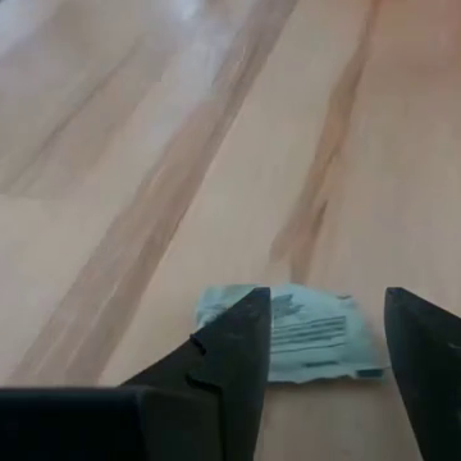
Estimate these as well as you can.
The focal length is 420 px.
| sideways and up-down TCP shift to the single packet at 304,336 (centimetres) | left 0.6, then down 1.1 |
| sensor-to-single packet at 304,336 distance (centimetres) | 11.4 |
